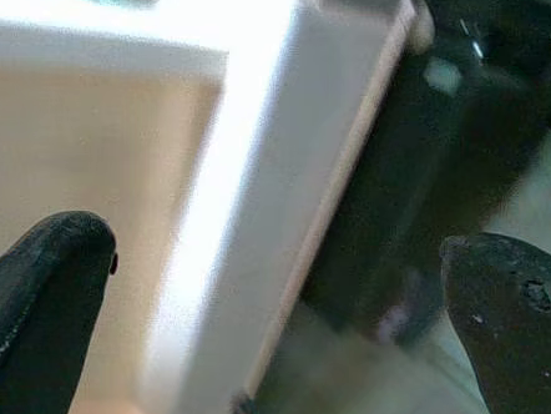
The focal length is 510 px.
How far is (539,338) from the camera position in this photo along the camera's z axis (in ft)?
0.251

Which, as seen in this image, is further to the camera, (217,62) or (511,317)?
(217,62)

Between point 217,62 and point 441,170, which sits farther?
point 441,170

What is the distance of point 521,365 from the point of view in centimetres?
8.1

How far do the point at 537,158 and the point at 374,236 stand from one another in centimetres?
34.2

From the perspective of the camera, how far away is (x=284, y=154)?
495 millimetres

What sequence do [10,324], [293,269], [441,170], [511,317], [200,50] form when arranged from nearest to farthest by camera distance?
1. [10,324]
2. [511,317]
3. [200,50]
4. [293,269]
5. [441,170]

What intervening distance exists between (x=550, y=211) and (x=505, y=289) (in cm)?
100.5

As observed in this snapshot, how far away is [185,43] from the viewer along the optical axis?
0.452 meters

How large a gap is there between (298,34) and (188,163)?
0.183 m

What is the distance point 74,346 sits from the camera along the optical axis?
0.080 m

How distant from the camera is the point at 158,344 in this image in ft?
2.091

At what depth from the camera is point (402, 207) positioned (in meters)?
0.892

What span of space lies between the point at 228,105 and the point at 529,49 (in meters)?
0.675

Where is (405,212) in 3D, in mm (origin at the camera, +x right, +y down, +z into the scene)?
(223, 10, 892)

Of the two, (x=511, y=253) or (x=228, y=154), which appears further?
(x=228, y=154)

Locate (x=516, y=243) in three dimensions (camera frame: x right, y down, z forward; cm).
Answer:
(4.1, 0.6, 9.0)

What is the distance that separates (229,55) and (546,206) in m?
0.756

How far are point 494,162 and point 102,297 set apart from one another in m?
0.927

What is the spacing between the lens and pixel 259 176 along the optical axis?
1.619ft

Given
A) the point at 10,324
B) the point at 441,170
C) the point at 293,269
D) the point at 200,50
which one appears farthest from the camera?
the point at 441,170

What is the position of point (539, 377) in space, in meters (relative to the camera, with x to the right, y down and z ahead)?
(0.039, 0.025, 0.078)

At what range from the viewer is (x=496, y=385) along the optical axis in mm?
86
